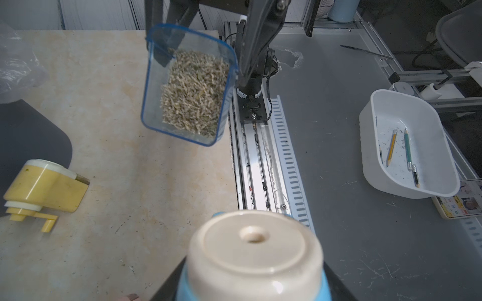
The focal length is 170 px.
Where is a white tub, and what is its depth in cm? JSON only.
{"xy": [400, 111], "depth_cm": 44.6}
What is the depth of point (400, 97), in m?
0.424
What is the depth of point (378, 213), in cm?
35.6
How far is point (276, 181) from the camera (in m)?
0.368
